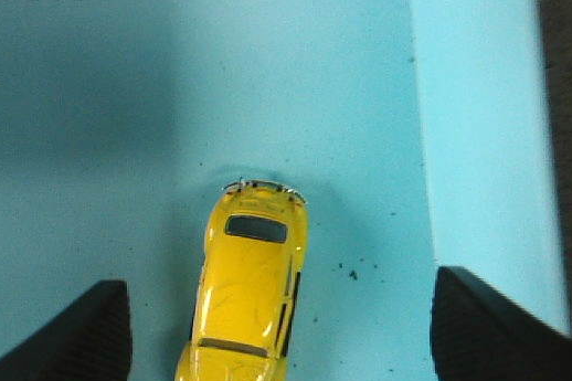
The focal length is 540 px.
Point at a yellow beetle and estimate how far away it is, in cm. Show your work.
Position in the image: (242, 310)
Endpoints: (197, 296), (293, 316)
Apparent size = √((293 − 197)² + (316 − 296)²) = 98 px
Physical size ≈ 4.1 cm
Depth = focal length × physical size / apparent size = 540 × 4.1 / 98 = 22.6 cm
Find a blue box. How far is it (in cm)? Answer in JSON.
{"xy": [73, 94], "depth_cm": 27.3}
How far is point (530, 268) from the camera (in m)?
0.193
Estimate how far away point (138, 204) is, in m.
0.266
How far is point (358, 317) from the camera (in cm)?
25.8
